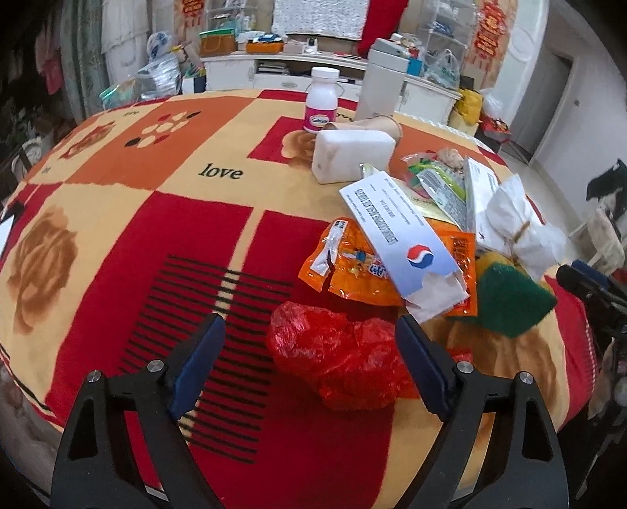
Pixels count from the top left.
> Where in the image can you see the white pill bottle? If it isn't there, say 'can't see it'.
(x=321, y=106)
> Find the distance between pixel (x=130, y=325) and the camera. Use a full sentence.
Pixel (x=130, y=325) has a depth from the camera of 5.7 inches.
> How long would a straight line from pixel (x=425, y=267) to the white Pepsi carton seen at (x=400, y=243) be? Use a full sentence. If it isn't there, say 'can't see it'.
From pixel (x=425, y=267) to the white Pepsi carton seen at (x=400, y=243) it is 1.0 inches.
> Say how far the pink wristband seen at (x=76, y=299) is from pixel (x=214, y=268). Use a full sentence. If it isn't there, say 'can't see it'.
can't see it
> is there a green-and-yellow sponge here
Yes
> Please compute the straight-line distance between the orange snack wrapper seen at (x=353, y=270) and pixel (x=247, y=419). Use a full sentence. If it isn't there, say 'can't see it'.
distance from the orange snack wrapper seen at (x=353, y=270) to pixel (x=247, y=419) is roughly 5.0 inches
